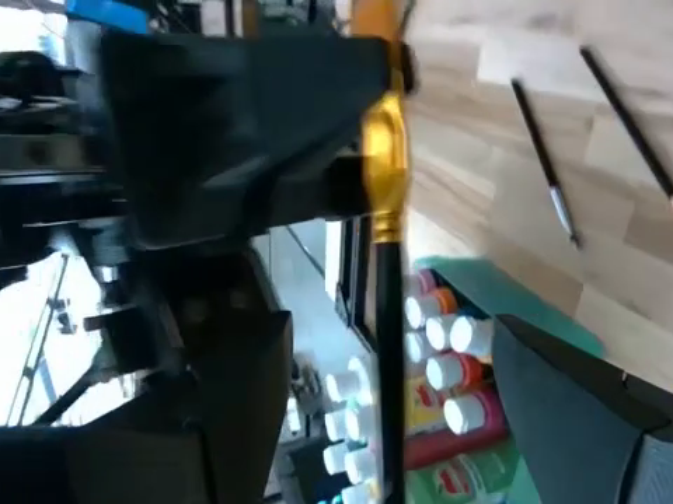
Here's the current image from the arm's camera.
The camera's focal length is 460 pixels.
Prompt: Along the approach direction, how far must the gripper still advance to reach the thin dark paintbrush seen at <557, 193>?
Response: 26.8 centimetres

Prompt: Needed: the hand-frame displacement taking the fingertips to the white cap seen at <463, 408>.
Response: Right by 7.0 centimetres / down by 18.1 centimetres / forward by 20.1 centimetres

Prompt: From the wrist camera, does the thin dark paintbrush seen at <557, 193> show up left or right of the gripper?
Response: Right

